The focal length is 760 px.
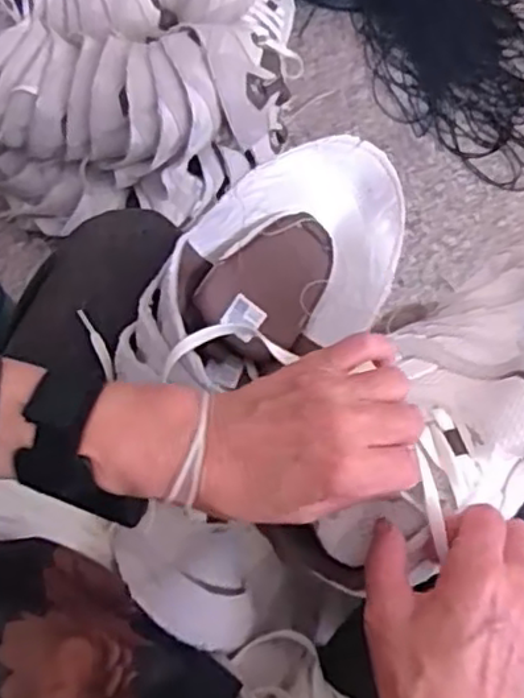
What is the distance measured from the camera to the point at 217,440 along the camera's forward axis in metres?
0.367

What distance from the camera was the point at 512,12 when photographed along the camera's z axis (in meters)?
1.141

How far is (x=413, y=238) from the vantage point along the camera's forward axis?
1043 mm

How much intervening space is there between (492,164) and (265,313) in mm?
670

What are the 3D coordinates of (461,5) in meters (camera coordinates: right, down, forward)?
(0.310, -0.534, 1.146)

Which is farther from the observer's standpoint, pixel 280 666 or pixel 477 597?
pixel 280 666

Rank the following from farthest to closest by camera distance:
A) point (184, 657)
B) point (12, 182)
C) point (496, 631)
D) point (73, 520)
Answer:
point (12, 182) > point (73, 520) > point (184, 657) > point (496, 631)

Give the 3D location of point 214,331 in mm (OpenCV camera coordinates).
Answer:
(-30, -11, 488)

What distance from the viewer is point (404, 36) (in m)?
1.151

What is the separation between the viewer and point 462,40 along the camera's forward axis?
1128 millimetres

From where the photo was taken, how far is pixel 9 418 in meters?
0.356

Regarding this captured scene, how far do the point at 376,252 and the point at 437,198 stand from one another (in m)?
0.562

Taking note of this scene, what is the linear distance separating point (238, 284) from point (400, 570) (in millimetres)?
237

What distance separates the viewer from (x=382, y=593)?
1.233 feet

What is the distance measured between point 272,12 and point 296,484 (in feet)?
2.423

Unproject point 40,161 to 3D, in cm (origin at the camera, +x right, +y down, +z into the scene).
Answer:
(-27.6, -23.4, 95.1)

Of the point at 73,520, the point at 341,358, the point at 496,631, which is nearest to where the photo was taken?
the point at 496,631

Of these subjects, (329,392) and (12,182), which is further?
(12,182)

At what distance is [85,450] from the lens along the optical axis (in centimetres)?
35.6

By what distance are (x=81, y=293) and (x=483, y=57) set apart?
2.766 feet

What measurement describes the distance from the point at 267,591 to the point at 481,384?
0.218 metres

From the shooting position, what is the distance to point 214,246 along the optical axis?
1.746 feet

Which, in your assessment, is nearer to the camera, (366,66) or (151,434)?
(151,434)
